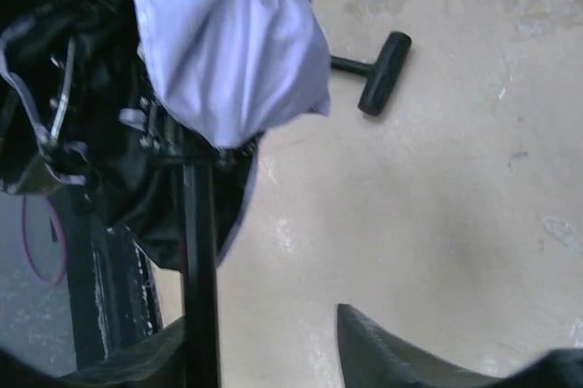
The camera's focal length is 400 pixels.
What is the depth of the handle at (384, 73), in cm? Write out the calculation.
Physical size ≈ 7.5 cm
Edge pixels: (366, 112), (404, 34)
Size in pixels = √((404 − 366)² + (112 − 34)²) = 87 px
Distance from the camera = focal length × physical size ÷ size in pixels = 400 × 7.5 ÷ 87 = 34.5 cm
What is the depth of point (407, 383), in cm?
6.9
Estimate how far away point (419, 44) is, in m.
0.352
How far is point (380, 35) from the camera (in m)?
0.367
